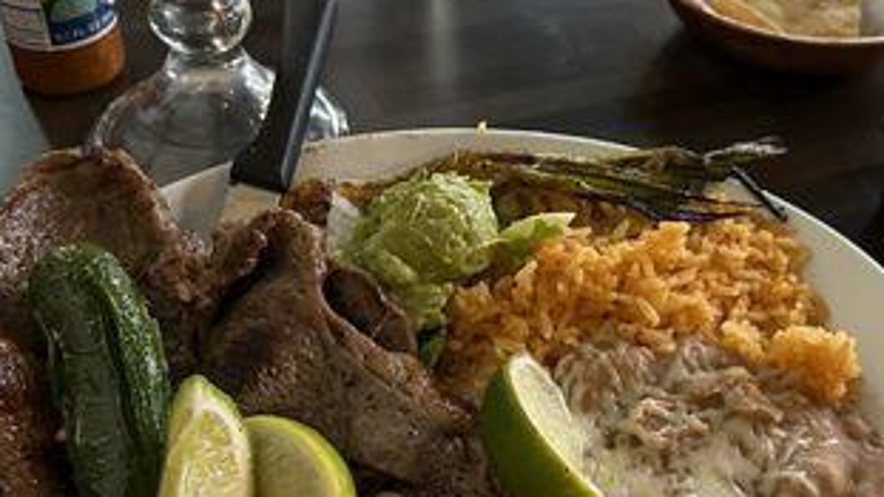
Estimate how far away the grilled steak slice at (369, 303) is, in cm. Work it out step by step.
Endpoints: (327, 269), (416, 352)
Actual size ~ 3.7 cm
Apparent size = sqrt((416 - 327)**2 + (352 - 269)**2) = 122 px
Focal length ~ 1090 px
Depth = focal length * actual size / apparent size = 1090 * 3.7 / 122 = 33.1 cm
